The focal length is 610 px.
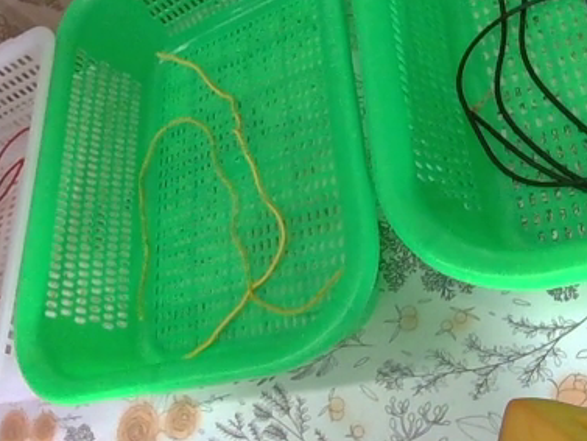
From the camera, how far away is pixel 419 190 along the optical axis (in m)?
0.301

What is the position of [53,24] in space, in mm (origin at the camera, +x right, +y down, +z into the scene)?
(-252, -207, 609)

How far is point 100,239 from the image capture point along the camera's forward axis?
47.1 cm

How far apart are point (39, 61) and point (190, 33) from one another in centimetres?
14.5

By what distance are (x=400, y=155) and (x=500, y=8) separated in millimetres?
161

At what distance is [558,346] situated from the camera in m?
0.332

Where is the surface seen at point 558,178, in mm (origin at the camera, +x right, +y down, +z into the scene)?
(144, -23, 350)

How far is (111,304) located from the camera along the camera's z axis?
45.7 centimetres

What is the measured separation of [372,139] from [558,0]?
0.577 ft

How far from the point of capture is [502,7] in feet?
1.315

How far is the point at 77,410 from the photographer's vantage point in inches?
18.90

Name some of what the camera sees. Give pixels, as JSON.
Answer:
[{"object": "yellow cable", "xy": [282, 232]}]

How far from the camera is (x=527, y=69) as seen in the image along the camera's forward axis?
0.387 metres

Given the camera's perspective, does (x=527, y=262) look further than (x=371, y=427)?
No

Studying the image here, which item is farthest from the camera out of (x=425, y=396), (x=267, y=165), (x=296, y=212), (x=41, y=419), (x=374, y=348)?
(x=41, y=419)

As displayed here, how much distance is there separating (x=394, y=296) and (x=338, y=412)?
0.254 feet

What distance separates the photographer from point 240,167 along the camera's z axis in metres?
0.476

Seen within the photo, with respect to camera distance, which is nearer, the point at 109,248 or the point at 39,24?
the point at 109,248
